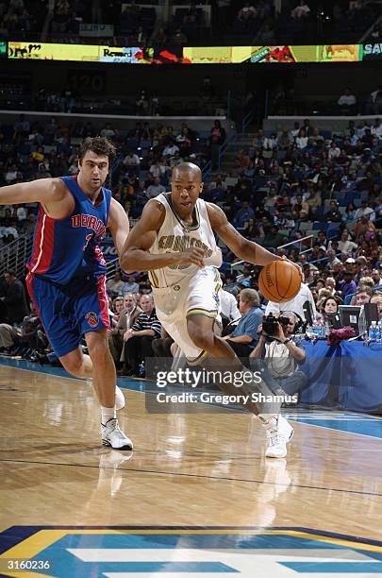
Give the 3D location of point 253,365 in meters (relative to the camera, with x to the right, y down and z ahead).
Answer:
(0.65, 0.80, 8.73)

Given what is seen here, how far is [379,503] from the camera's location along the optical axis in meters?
4.13

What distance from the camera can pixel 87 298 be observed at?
5586mm

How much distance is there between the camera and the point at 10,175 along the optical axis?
23.1m

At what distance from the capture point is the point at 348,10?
84.3ft

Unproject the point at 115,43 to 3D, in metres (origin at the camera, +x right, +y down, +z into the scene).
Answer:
(-2.45, -7.93, 27.02)

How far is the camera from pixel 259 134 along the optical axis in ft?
79.7

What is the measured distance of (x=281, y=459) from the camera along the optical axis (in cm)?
534

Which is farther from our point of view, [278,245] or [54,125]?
[54,125]

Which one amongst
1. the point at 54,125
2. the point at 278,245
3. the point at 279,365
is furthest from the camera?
the point at 54,125

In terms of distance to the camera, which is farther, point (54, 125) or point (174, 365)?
point (54, 125)

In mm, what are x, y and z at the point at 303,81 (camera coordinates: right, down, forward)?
(3678, -6785, 27312)

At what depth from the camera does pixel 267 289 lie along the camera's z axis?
18.8 ft

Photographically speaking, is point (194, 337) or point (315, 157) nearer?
point (194, 337)

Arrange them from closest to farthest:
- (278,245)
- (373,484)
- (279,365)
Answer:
(373,484) < (279,365) < (278,245)

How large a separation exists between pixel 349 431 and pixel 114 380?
2.45 m

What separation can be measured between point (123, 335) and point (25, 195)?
715 centimetres

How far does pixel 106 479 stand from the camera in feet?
14.9

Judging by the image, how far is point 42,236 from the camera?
18.5ft

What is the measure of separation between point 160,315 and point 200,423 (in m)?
1.91

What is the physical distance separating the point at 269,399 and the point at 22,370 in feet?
24.3

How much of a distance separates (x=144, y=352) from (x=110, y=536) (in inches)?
339

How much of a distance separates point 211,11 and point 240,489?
25371 mm
